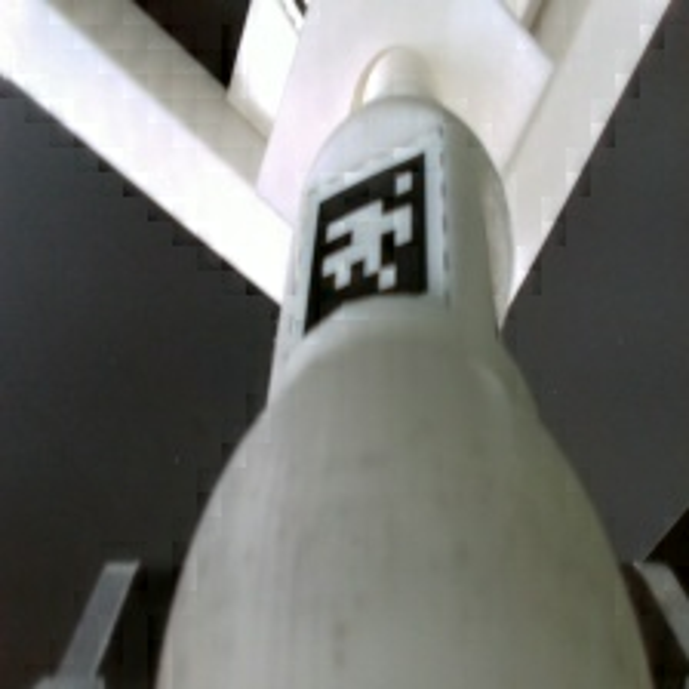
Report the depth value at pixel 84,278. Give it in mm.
Looks like 207 mm.
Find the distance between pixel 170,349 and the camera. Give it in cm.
Depth: 22.1 cm.
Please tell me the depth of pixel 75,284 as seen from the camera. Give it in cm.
The depth is 20.7 cm.
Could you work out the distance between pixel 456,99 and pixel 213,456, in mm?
Roughly 163 mm in a straight line.
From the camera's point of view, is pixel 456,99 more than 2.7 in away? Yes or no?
Yes.
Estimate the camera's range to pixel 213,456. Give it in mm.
Roughly 241 mm from the viewpoint.
